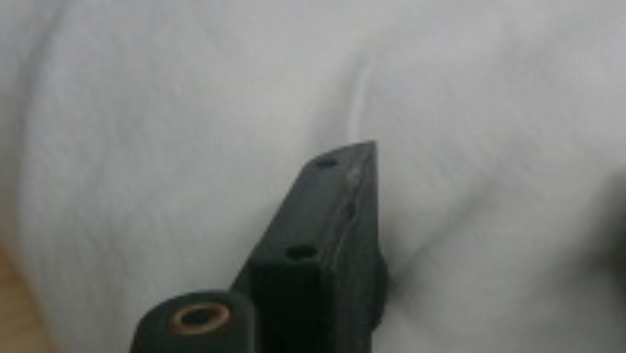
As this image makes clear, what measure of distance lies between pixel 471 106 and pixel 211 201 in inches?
1.62

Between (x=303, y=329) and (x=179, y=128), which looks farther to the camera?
(x=179, y=128)

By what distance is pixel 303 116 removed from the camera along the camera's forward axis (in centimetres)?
10.6

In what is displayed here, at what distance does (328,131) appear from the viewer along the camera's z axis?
0.346ft

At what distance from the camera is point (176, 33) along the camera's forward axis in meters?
0.11

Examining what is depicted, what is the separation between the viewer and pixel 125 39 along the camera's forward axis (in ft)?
0.38

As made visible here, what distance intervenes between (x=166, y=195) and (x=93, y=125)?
0.02 m

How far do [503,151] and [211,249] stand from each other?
0.04 meters

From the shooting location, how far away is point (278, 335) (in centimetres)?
7.4

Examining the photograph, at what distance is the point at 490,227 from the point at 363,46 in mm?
37

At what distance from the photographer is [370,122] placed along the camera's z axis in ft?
0.35

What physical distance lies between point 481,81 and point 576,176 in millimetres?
21

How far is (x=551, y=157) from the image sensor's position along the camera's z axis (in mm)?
97

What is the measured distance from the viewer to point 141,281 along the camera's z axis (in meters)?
0.11

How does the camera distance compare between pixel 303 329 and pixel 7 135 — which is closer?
pixel 303 329

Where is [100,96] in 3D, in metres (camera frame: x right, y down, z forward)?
(-0.031, -0.012, 0.113)

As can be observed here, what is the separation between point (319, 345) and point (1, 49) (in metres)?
0.09

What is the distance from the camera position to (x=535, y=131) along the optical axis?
99 mm

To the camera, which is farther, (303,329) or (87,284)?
(87,284)

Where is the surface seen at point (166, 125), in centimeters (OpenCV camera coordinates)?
(-2.1, -0.7, 10.8)

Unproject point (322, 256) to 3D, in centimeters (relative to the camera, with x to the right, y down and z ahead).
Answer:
(0.1, 0.8, 7.1)
